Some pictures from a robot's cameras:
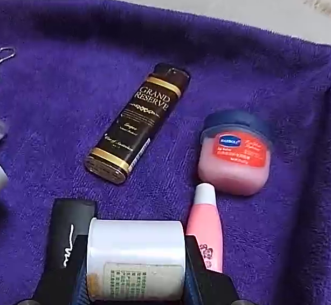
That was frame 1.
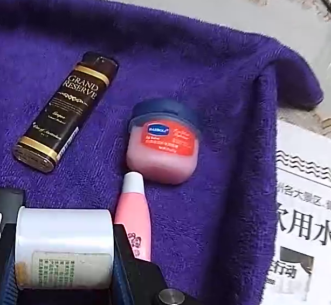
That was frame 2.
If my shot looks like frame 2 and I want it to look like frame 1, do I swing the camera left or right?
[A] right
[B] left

B

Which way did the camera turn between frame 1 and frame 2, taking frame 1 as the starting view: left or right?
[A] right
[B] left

A

